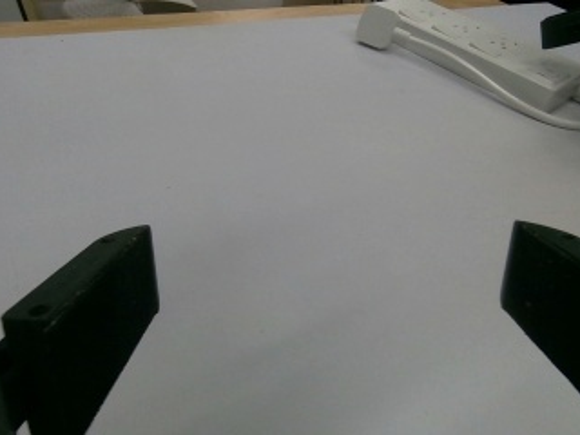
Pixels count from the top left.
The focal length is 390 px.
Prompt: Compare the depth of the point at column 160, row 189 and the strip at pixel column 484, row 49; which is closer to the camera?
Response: The point at column 160, row 189

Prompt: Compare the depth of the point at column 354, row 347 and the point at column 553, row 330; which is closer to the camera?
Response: The point at column 553, row 330

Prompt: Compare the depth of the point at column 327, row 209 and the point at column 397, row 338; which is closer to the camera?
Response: The point at column 397, row 338

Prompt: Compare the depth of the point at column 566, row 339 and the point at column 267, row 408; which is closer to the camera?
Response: The point at column 566, row 339

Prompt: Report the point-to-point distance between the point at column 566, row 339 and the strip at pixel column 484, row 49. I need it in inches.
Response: 14.4 inches

